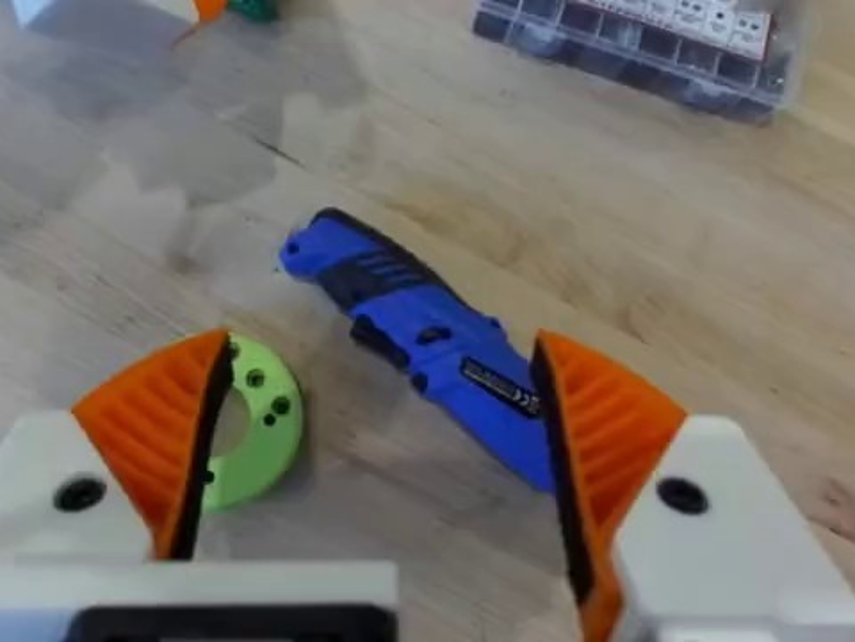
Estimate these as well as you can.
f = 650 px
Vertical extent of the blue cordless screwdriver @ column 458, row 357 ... 44 millimeters
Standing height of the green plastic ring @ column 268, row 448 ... 18 millimeters
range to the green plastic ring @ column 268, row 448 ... 328 millimeters
